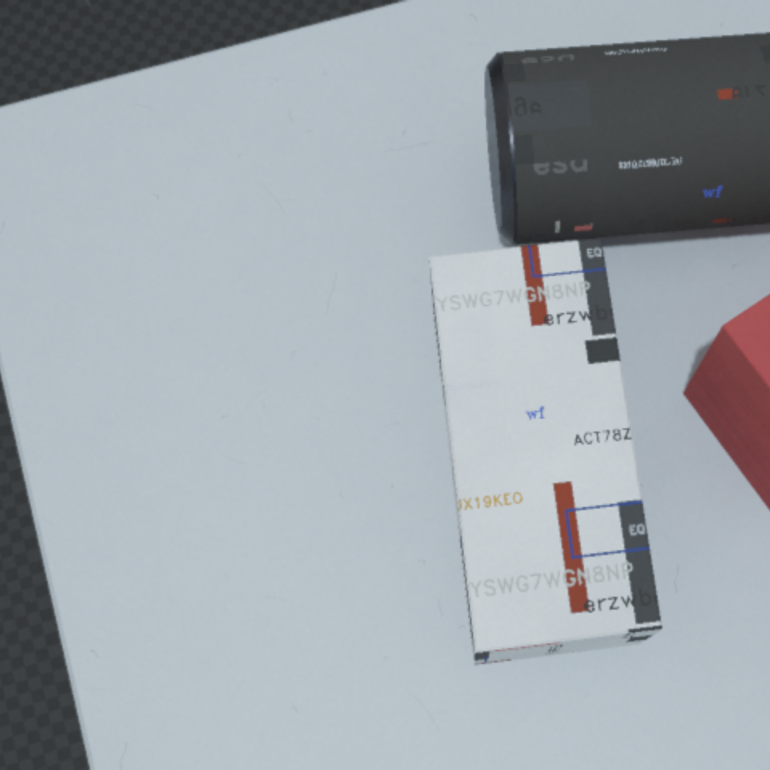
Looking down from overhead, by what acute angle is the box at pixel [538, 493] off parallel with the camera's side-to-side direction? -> 84°.
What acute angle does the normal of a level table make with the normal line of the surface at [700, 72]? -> 11°.
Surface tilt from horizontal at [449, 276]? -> 0°.
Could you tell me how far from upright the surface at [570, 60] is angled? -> 58°.
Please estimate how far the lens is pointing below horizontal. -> 73°.
